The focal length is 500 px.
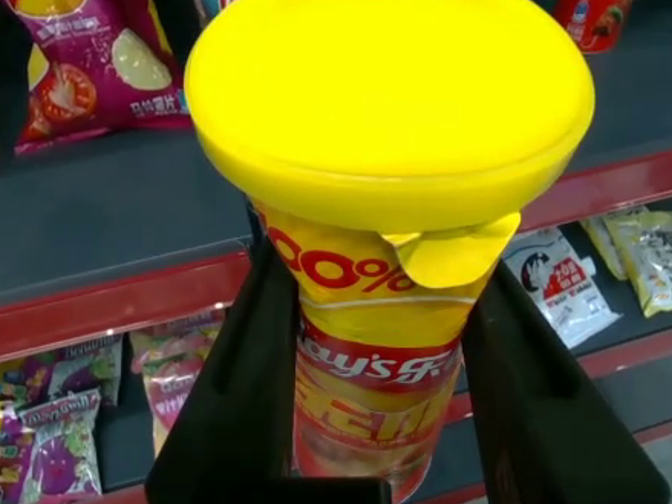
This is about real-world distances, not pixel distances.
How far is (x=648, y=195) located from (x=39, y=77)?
0.51 meters

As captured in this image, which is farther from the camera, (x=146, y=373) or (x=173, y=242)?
(x=146, y=373)

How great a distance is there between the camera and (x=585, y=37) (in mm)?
483

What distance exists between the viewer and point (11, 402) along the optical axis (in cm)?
72.3

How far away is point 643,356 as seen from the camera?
0.76m

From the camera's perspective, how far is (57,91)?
0.41 metres

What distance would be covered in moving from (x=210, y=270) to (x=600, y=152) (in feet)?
1.01

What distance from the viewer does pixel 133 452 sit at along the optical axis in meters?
0.68

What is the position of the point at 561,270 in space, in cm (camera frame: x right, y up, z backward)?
(35.2, -3.0, -77.7)

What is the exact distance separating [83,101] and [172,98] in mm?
71

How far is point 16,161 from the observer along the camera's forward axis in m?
0.44

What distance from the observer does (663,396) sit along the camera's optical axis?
1108 millimetres

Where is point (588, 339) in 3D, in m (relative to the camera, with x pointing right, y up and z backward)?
(0.382, -0.133, -0.747)

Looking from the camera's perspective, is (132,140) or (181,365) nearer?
(132,140)

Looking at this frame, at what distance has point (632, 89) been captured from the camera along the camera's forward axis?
0.44 m

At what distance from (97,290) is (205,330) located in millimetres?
436

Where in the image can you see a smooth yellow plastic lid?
(389,94)

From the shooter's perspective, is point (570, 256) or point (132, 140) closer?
point (132, 140)
